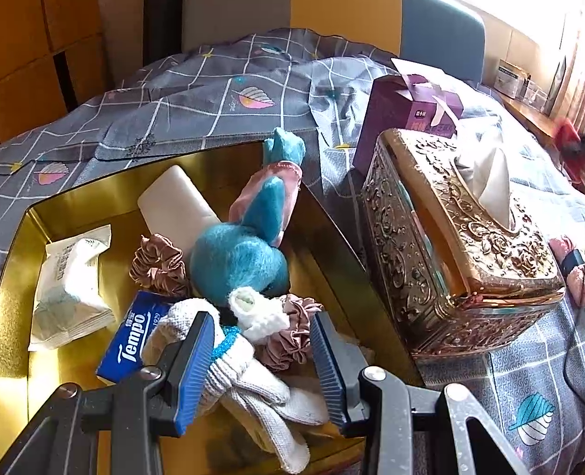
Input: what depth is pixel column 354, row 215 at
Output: 11.6 inches
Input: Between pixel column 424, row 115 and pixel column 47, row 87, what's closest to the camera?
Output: Pixel column 424, row 115
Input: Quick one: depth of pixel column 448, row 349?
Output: 6.2 inches
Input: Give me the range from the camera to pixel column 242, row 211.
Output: 7.9 inches
